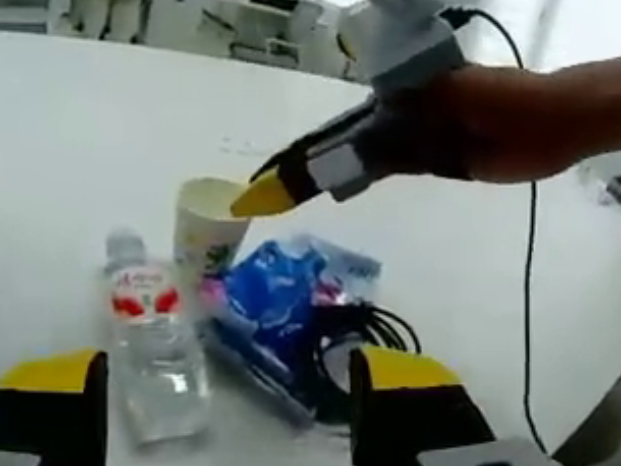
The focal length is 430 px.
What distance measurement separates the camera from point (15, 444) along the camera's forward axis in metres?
0.061

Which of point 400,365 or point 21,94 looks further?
point 21,94

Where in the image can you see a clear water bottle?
(149, 334)

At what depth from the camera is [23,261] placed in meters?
0.311

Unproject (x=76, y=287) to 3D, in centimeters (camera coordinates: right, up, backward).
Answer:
(-18.9, -5.1, -31.6)

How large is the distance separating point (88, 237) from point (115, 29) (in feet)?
8.959

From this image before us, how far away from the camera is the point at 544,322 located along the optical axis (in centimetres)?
52.5

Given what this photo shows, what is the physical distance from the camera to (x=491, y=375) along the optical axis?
406 mm

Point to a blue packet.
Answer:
(279, 285)

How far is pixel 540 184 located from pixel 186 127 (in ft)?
3.445

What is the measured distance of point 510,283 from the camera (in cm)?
58.3

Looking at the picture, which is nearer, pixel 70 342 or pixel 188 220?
pixel 70 342

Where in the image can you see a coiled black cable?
(353, 340)

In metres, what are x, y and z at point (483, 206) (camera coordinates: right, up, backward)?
(0.353, 0.042, -0.825)

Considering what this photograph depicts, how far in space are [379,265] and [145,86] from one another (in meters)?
0.602

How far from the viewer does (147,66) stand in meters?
0.897

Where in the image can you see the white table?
(21, 137)

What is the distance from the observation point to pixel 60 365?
9.1 cm

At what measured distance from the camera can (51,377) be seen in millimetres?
85

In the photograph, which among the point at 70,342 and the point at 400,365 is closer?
the point at 400,365

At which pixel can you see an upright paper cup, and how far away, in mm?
(210, 224), 330 mm

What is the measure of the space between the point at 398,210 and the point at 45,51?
0.820 metres
